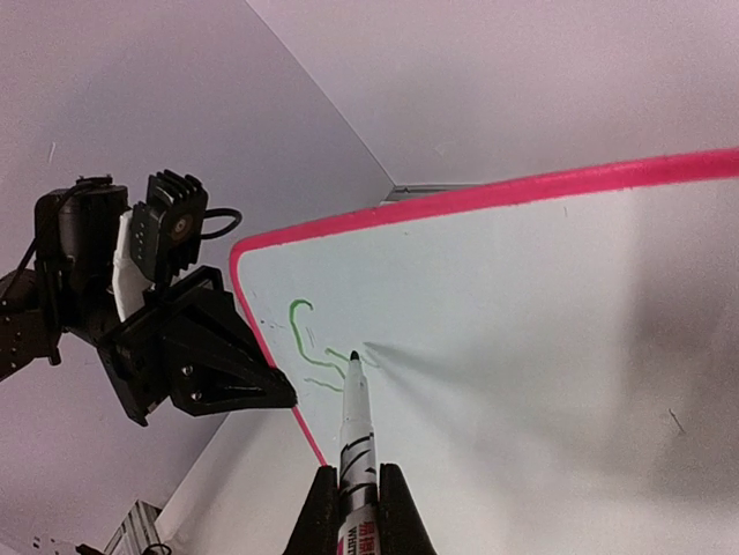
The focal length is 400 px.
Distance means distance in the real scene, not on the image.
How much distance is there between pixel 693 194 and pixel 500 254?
0.051 metres

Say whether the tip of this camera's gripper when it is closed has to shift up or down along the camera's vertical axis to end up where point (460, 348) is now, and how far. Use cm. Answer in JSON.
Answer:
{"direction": "up", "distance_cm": 2.9}

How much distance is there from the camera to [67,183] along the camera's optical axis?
0.430 m

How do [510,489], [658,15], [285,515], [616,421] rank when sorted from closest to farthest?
[616,421] → [510,489] → [658,15] → [285,515]

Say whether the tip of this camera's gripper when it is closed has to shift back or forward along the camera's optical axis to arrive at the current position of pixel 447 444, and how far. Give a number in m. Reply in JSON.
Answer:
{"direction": "forward", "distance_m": 0.055}

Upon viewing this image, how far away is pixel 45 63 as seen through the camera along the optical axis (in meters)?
0.370

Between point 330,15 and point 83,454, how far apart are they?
759 millimetres

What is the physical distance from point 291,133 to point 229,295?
1.495ft

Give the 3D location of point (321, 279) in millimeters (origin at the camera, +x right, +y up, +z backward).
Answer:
(-15, 0, -150)

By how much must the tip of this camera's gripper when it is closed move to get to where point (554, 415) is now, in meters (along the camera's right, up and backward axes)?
(0.058, 0.009, -0.015)

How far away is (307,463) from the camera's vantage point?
0.444 m

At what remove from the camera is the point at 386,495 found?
7.9 cm

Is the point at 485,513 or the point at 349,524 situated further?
the point at 485,513

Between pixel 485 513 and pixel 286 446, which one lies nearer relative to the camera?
pixel 485 513

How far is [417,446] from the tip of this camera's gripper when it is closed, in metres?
0.075

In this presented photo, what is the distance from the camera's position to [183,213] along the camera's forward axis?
7.10 inches

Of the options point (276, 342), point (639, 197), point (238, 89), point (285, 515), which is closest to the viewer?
point (639, 197)

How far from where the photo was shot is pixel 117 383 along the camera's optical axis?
0.192 metres

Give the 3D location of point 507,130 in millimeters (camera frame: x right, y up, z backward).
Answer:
(193, 195, -475)

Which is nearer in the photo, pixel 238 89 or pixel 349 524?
pixel 349 524

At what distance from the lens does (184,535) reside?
47.2cm

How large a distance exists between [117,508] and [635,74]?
3.082 feet

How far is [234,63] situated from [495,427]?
0.624 meters

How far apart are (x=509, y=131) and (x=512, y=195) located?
0.453 meters

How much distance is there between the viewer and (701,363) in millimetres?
73

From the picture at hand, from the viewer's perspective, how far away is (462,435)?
0.141 meters

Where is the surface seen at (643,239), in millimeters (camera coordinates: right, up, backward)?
(63, 9, -73)
